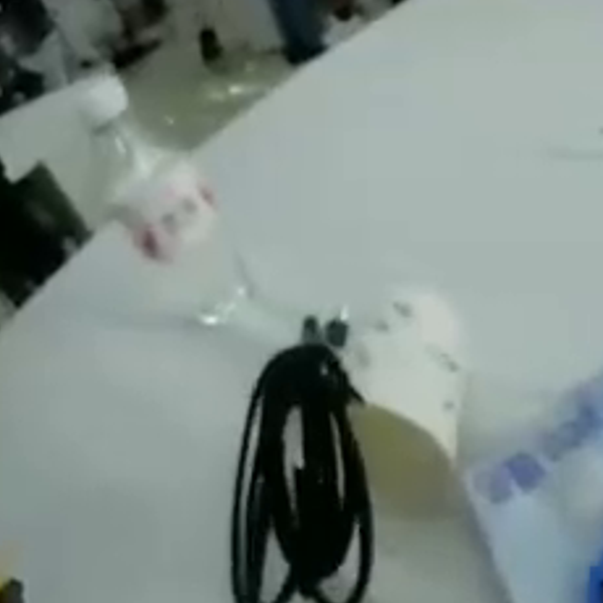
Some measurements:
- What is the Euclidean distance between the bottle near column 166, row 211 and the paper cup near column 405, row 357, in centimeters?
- About 18.0 cm
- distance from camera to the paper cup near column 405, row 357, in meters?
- About 0.213 m
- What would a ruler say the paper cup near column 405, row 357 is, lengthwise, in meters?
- About 0.096 m
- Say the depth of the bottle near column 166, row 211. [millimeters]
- About 316 mm
